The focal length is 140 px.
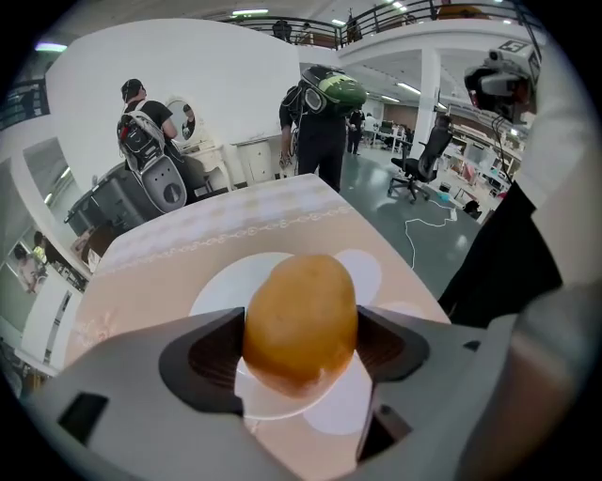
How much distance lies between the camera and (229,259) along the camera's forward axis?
0.17m

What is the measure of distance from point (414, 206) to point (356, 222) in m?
1.99

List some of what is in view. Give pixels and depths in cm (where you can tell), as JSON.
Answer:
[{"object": "person", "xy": [324, 116]}, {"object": "white plate", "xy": [222, 286], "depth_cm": 13.6}, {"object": "food", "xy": [301, 320], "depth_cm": 7.1}, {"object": "pale pink checked cloth", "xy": [180, 240], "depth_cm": 21.3}]

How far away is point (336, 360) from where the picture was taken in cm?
6.8

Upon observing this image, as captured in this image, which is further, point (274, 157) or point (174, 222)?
point (274, 157)

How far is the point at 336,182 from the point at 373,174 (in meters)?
1.71

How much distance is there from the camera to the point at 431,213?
4.708 ft

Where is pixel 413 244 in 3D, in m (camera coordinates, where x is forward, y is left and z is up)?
(1.143, -1.059, -0.048)

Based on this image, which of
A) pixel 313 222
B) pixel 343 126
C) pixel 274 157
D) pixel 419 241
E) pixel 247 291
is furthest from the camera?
pixel 274 157

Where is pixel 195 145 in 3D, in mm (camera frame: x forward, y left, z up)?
(1435, 1429, 1276)

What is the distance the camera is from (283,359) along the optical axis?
0.07 metres

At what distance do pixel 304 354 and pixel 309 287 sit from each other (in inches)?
1.54

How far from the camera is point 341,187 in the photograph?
6.413 feet

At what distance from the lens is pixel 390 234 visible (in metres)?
1.26

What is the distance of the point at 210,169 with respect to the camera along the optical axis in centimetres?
146.1

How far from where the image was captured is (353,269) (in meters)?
0.15

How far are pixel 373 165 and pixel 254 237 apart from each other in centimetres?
328.0

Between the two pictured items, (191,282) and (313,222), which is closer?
(191,282)
